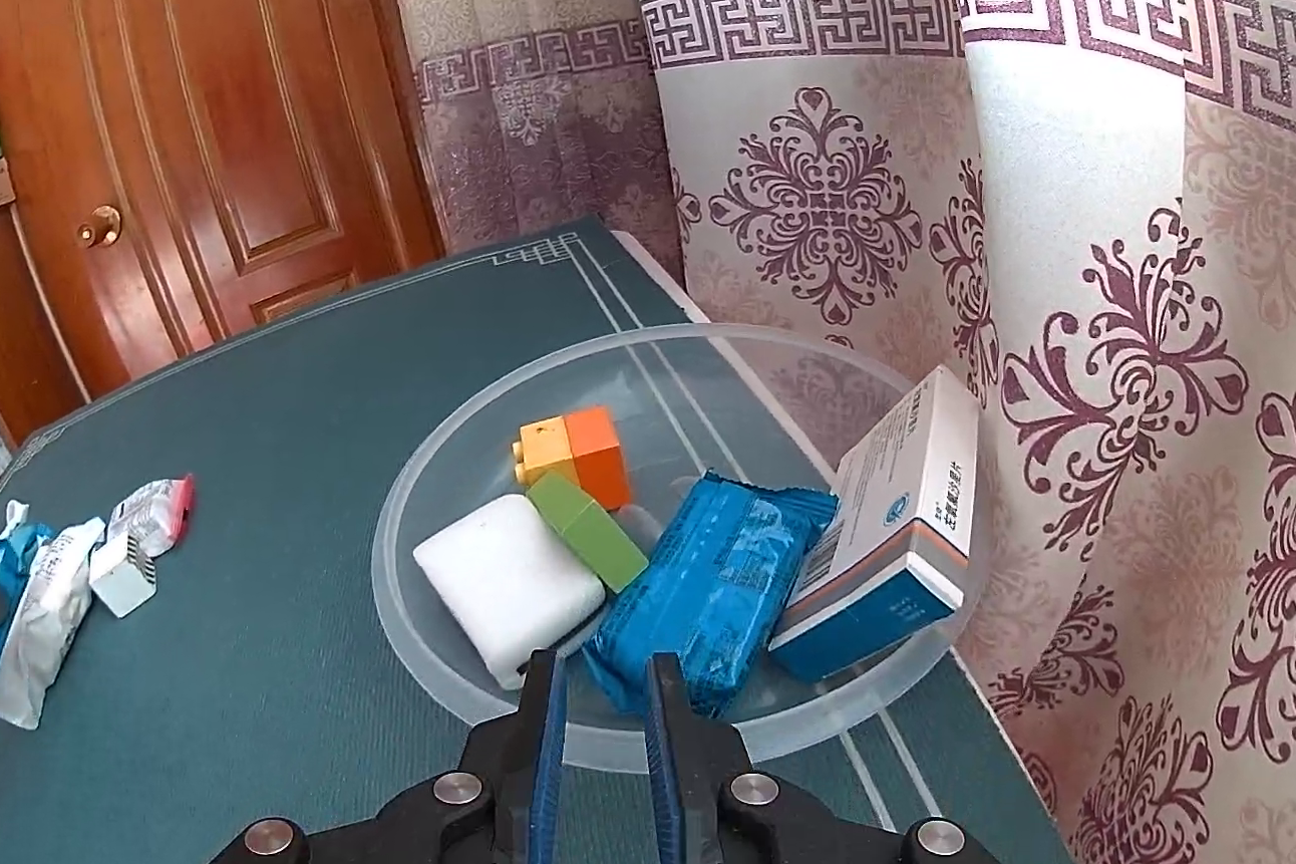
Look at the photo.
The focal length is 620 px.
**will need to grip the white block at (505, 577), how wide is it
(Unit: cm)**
4.3 centimeters

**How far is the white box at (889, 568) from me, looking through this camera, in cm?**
14.0 centimeters

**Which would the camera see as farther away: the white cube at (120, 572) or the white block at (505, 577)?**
the white cube

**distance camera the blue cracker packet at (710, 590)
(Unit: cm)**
18.2 centimeters

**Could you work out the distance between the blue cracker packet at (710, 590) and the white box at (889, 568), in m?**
0.058 meters

